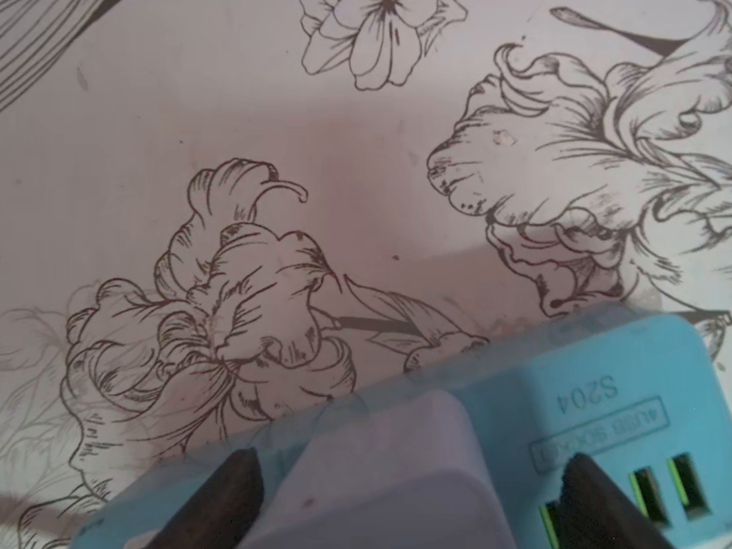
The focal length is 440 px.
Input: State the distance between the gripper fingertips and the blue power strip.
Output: 48 mm
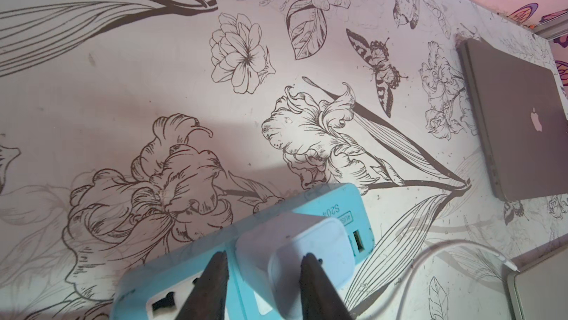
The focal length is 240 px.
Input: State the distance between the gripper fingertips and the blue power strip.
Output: 82 mm
